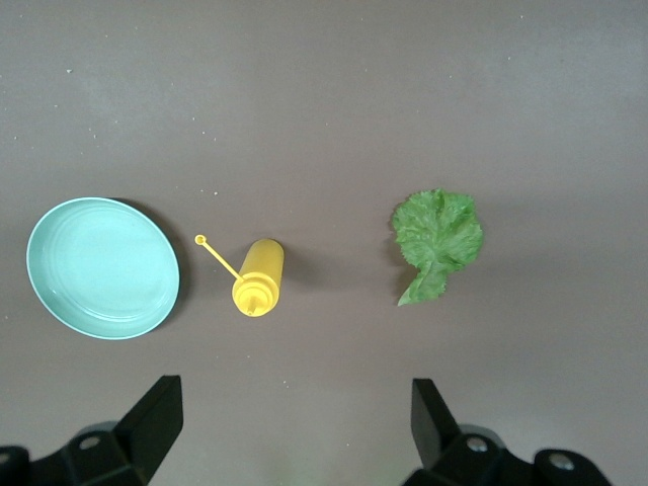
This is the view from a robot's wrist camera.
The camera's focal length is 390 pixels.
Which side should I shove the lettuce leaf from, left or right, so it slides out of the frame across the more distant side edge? Right
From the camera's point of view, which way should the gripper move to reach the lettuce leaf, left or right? Right
